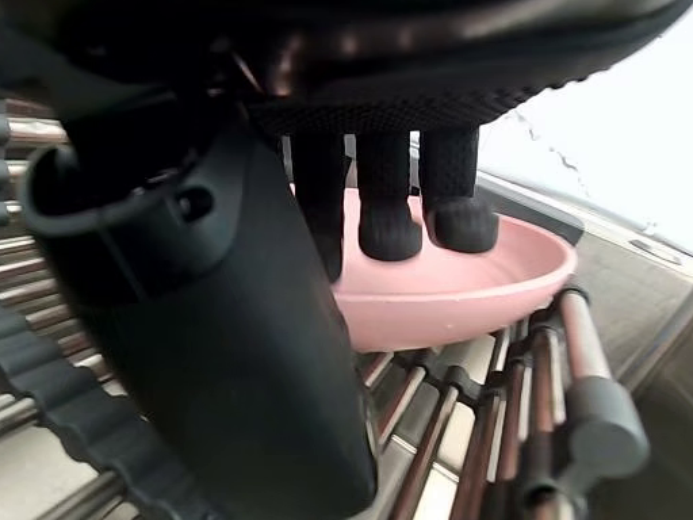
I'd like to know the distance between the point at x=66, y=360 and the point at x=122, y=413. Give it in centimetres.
About 2.7 centimetres.
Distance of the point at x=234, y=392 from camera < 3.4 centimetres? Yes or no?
No.
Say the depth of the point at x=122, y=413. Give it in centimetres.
About 10.7 centimetres.
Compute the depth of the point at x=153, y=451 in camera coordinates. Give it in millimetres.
About 99 millimetres.
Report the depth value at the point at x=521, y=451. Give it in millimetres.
About 88 millimetres.
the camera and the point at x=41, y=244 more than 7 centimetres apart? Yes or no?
No.
